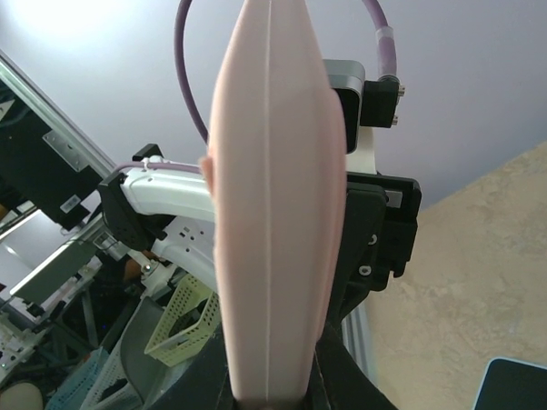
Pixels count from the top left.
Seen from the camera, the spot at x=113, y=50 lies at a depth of 68.5 centimetres.
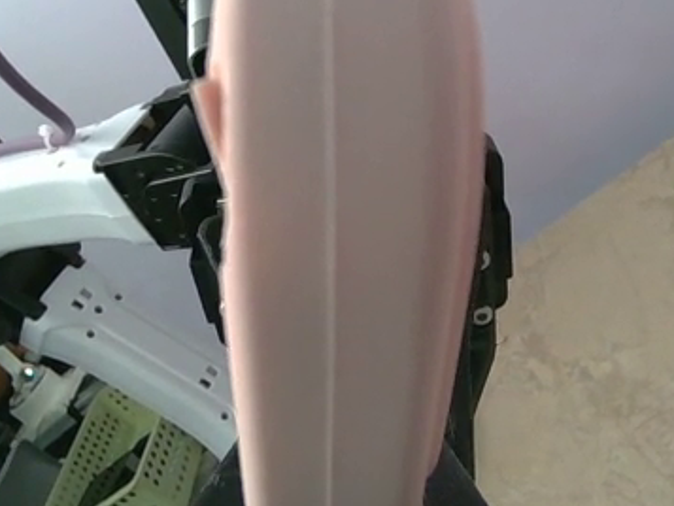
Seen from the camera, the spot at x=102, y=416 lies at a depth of 109.0 centimetres.
